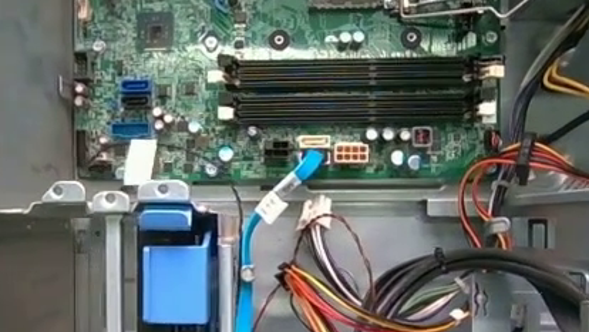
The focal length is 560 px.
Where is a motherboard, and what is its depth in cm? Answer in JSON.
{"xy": [245, 39], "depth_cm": 32.6}
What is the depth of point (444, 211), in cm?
32.3
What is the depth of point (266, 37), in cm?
32.5
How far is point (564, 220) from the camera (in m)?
0.254
